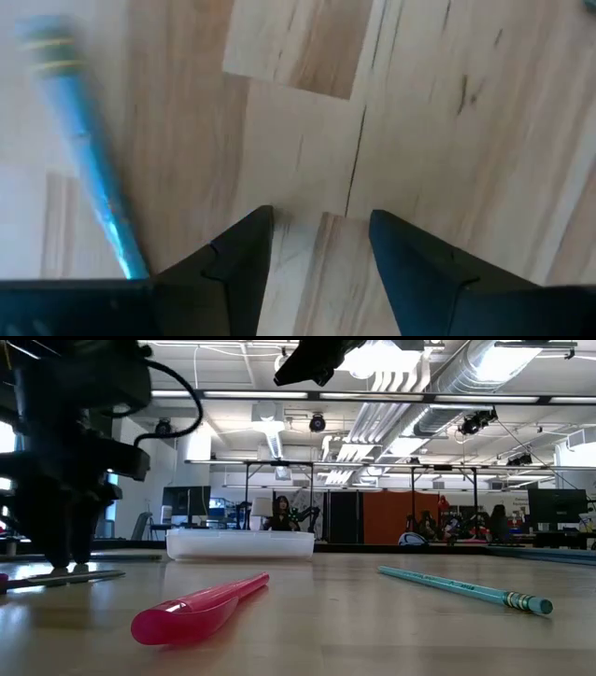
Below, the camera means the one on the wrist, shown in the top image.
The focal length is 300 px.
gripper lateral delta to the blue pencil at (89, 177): 7.6cm left
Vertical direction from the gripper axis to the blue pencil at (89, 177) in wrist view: up
